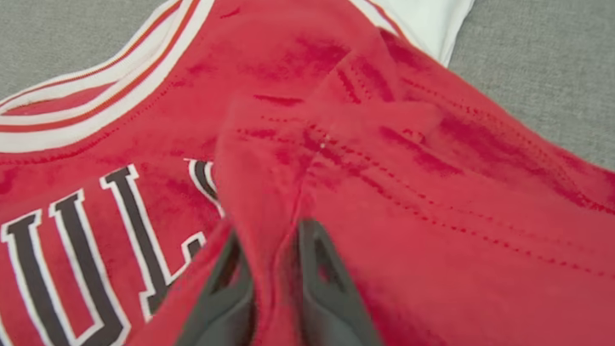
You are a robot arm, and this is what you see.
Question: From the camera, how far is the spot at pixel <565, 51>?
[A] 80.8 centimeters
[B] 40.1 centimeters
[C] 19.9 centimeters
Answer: C

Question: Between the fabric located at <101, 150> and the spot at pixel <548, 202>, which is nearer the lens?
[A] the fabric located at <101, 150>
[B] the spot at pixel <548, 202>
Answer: B

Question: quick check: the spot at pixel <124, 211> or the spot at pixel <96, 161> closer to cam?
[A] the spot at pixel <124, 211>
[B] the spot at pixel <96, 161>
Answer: A

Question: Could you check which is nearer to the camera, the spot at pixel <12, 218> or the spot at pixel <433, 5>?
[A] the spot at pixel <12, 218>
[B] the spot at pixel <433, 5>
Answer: A

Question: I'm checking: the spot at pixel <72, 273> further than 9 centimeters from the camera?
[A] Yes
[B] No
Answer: A

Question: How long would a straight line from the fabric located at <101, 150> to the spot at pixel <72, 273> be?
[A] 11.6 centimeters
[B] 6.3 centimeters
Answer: B

